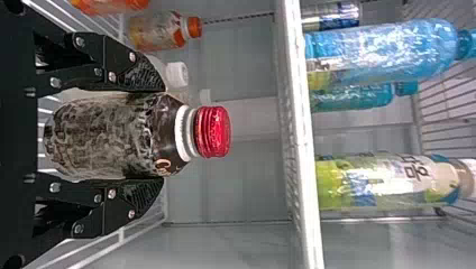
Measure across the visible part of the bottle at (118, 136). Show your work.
Physical size ≈ 13.5 cm
Edge pixels: (44, 136), (229, 136)
Size in the image = 229 - 44 = 185 px
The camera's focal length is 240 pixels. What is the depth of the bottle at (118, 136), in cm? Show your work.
Depth = focal length · physical size / size in the image = 240 · 13.5 / 185 = 17.5 cm
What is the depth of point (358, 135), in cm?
54.0
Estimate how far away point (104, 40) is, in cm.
12.5
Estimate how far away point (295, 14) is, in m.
0.218
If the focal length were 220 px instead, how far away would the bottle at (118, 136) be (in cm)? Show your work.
Depth = focal length · physical size / size in the image = 220 · 13.5 / 185 = 16.1 cm
